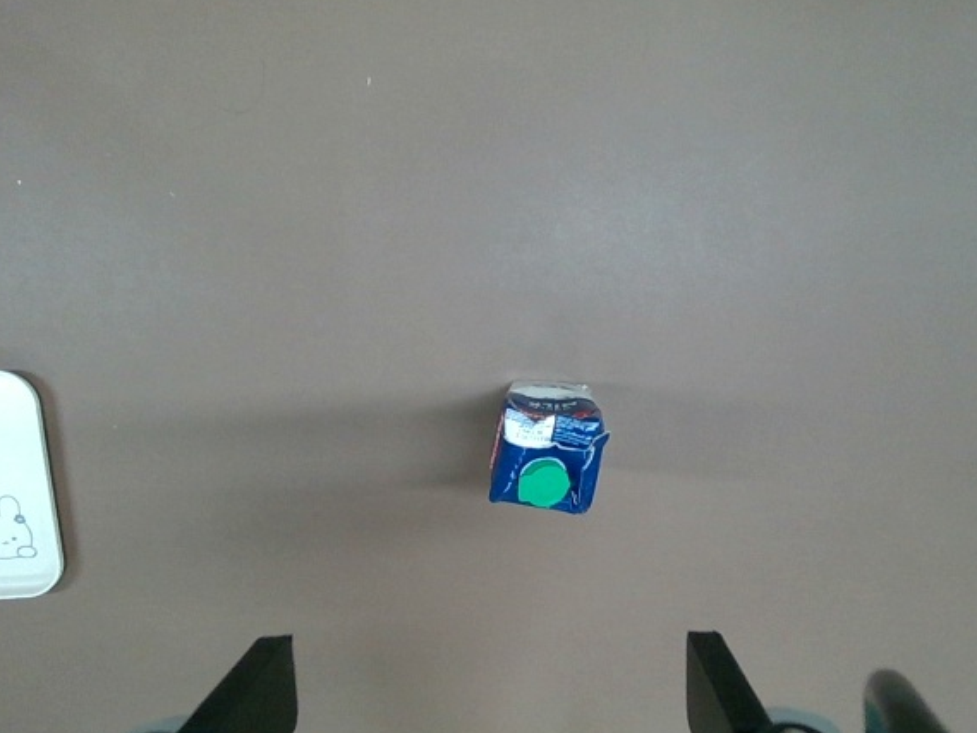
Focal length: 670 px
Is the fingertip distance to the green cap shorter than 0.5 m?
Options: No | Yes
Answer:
Yes
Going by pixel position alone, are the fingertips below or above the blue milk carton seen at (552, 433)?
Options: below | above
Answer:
below
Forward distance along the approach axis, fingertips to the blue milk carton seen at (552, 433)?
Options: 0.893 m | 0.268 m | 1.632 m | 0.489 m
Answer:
0.268 m
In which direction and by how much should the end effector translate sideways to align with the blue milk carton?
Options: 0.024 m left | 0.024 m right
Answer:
0.024 m right
